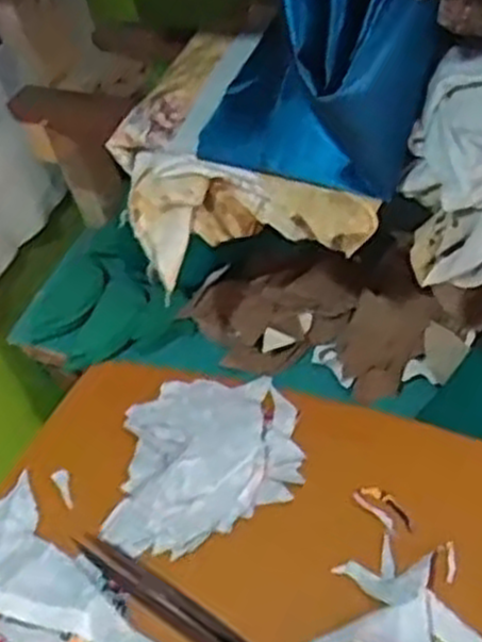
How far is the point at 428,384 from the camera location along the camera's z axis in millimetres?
875

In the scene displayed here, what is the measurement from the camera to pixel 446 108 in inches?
25.96

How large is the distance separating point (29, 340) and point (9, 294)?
14.8 cm

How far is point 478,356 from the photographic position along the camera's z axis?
0.827m

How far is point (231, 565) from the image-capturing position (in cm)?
70.6

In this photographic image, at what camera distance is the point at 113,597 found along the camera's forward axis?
0.693 metres

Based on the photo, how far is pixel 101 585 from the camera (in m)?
0.705

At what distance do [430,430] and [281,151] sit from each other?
0.272 m

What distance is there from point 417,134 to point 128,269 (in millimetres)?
468

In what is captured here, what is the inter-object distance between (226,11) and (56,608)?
602 millimetres

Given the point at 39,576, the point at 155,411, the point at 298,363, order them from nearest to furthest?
the point at 39,576
the point at 155,411
the point at 298,363

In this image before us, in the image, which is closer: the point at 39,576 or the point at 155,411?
the point at 39,576

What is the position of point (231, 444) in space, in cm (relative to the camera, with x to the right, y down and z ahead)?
(-0.5, 10.6, 75.1)

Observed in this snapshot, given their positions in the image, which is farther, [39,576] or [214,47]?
[214,47]

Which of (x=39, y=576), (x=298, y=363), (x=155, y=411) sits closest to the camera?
(x=39, y=576)

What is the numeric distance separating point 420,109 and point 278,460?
32.3cm

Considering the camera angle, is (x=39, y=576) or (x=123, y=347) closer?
(x=39, y=576)

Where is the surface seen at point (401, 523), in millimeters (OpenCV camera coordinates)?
(131, 162, 680)

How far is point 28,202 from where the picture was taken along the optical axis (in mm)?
1123

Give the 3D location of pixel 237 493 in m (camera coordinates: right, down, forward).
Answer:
(0.000, 0.142, 0.724)

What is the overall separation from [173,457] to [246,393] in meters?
0.085

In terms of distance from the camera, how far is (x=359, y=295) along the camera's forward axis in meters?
0.972

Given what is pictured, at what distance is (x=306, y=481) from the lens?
72.7 cm
